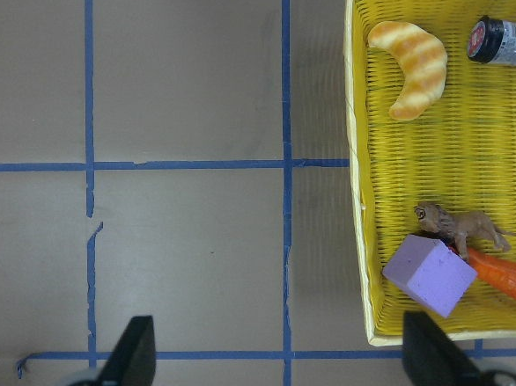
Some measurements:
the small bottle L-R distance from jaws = right 25.6 cm
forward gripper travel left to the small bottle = 30.0 cm
